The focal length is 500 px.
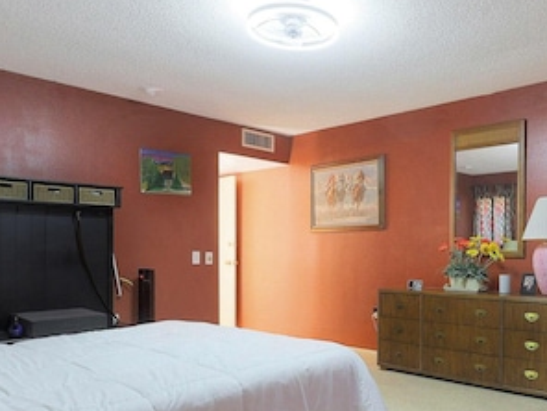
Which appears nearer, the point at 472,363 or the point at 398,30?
the point at 398,30

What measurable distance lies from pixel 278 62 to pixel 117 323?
7.71 feet

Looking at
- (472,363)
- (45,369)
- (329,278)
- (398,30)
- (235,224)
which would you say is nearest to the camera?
(45,369)

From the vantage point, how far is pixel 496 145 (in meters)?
4.19

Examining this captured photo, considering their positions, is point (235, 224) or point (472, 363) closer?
point (472, 363)

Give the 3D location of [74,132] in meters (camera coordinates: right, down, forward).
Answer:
(-1.55, -0.56, 4.55)

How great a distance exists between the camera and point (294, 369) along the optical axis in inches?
76.9

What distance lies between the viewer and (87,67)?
4115mm

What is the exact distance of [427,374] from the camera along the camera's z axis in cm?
400

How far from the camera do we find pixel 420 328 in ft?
13.4

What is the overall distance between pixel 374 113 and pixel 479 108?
1.08m

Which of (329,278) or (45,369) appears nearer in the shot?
(45,369)

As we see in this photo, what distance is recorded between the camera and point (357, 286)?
5.23m

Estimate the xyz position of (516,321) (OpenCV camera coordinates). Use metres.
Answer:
(1.82, 0.86, 3.45)

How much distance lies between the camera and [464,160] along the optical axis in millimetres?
4404

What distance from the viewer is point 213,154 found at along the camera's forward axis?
17.6 ft

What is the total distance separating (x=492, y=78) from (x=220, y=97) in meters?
2.30

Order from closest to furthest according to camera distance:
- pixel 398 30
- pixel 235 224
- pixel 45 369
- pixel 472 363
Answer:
pixel 45 369 → pixel 398 30 → pixel 472 363 → pixel 235 224

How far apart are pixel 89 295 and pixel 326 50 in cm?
269

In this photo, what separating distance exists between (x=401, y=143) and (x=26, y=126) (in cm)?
316

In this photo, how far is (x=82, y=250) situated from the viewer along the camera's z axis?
436 cm

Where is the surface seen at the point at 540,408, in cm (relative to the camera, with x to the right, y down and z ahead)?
(183, 139, 308)

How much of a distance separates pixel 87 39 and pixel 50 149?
117 cm
